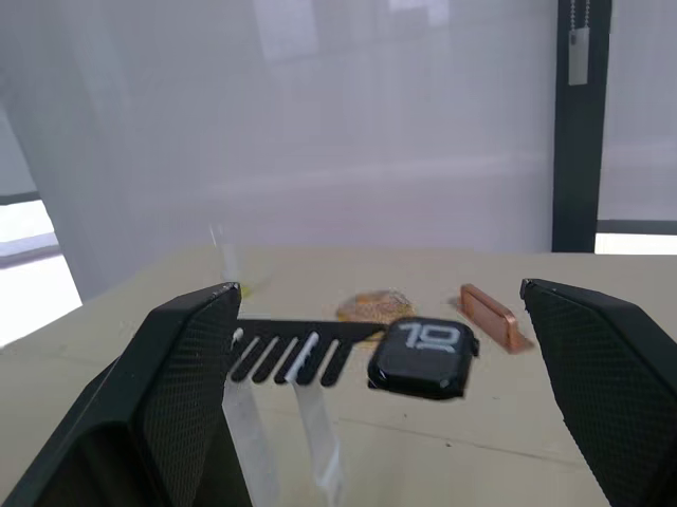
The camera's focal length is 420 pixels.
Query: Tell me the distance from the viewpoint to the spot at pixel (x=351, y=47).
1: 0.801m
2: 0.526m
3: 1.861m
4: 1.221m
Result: 1
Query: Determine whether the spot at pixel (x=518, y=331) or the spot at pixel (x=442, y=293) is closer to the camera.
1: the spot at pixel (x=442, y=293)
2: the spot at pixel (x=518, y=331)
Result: 2
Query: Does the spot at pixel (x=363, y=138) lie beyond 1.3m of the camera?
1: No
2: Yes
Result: 1
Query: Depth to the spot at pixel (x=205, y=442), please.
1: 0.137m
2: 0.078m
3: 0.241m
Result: 2
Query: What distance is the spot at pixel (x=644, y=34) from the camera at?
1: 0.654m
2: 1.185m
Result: 1
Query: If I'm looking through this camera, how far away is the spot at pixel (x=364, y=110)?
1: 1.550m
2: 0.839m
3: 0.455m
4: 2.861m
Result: 2
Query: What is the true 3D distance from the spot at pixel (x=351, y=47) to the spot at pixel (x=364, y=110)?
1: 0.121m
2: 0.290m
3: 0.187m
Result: 1
